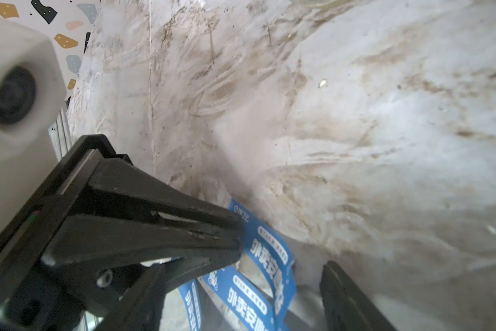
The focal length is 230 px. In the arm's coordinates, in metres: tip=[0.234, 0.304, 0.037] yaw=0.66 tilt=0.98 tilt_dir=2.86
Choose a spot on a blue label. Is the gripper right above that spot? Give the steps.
Blue label: pixel (266, 248)
Where the gripper would land: (275, 266)
Gap right in the image ≈ -0.006 m
Gap up in the image ≈ 0.006 m
Image right, in the arm's axes = (cos(yaw), sin(yaw)) = (cos(0.66), sin(0.66)) = (0.790, 0.613)
Image up, in the arm's axes = (-sin(yaw), cos(yaw)) = (-0.613, 0.790)
Move = gap right × image right + gap up × image up = -0.006 × (0.790, 0.613) + 0.006 × (-0.613, 0.790) = (-0.008, 0.001) m
Goal = tip + move = (0.234, 0.304) + (-0.008, 0.001) = (0.226, 0.305) m
Length of the move = √((-0.008)² + 0.001²) = 0.008 m
Lined up (within 0.02 m)? 0.008 < 0.02, so yes
